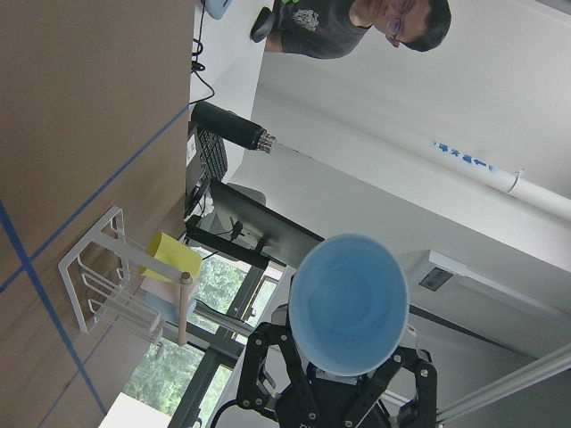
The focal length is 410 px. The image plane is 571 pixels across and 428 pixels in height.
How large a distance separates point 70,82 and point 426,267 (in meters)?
2.468

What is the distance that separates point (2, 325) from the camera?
0.528m

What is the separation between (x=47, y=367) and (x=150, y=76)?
51.2 cm

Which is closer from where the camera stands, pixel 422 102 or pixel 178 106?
pixel 178 106

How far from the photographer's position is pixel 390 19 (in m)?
1.395

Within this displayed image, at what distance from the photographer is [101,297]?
2.546ft

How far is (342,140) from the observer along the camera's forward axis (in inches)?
100.84

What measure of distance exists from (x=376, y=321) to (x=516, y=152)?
9.330 feet

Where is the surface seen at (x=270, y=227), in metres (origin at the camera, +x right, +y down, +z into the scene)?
(-0.038, 0.032, 1.080)

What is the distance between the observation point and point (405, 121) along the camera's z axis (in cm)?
280.7

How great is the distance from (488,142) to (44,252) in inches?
108.39

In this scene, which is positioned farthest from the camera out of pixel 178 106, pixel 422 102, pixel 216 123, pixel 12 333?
pixel 422 102

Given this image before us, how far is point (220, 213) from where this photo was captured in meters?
1.217

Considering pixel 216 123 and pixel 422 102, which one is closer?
pixel 216 123

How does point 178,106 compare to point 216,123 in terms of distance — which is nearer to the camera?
point 178,106

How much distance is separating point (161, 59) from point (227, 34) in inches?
20.05

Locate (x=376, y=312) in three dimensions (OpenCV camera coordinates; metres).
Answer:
(0.059, 0.063, 0.268)

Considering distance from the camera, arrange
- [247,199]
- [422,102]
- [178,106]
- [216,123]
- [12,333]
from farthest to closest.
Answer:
[422,102] > [216,123] > [247,199] > [178,106] > [12,333]

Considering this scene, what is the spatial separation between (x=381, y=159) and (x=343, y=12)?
46.52 inches

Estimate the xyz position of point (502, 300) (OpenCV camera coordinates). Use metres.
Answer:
(1.375, 0.540, 2.616)

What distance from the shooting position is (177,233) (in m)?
1.042

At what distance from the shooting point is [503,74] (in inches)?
94.21

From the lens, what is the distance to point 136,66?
56.0 cm
